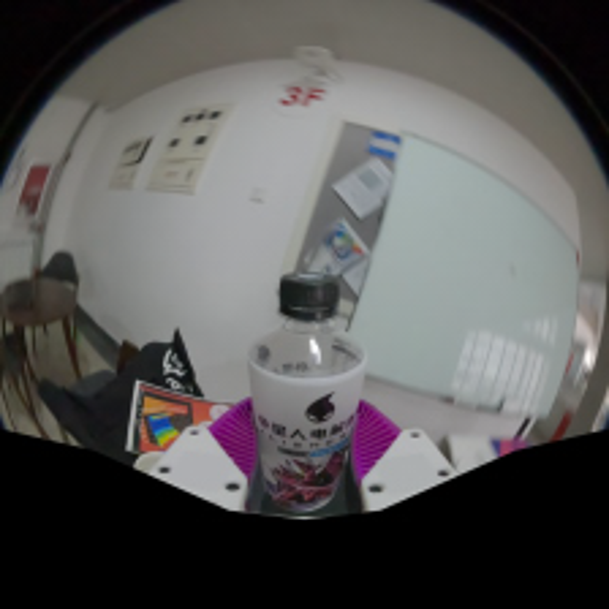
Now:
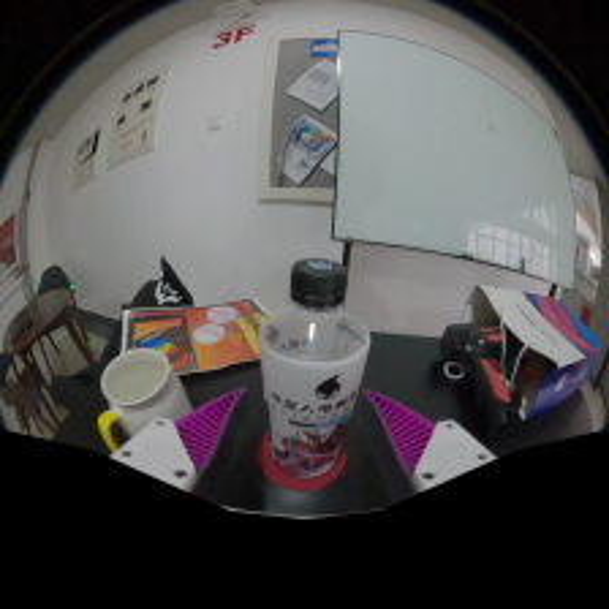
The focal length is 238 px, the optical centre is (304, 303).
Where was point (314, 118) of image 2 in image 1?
[350, 224]
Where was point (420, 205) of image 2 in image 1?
[421, 349]
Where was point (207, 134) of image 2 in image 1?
[249, 204]
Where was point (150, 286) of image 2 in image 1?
[159, 351]
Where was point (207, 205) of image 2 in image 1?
[229, 275]
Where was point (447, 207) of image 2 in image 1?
[445, 354]
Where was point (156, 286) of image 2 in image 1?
[164, 354]
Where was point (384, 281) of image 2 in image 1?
[371, 394]
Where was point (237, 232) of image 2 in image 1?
[249, 312]
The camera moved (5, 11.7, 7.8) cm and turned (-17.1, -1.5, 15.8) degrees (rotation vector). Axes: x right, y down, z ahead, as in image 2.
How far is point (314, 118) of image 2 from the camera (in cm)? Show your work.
In image 1: (350, 224)
Lens distortion: too large to triangulate
Depth by eye ≈ 82.5 cm
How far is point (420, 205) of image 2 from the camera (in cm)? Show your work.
In image 1: (421, 349)
Lens distortion: too large to triangulate
Depth by eye ≈ 57.6 cm
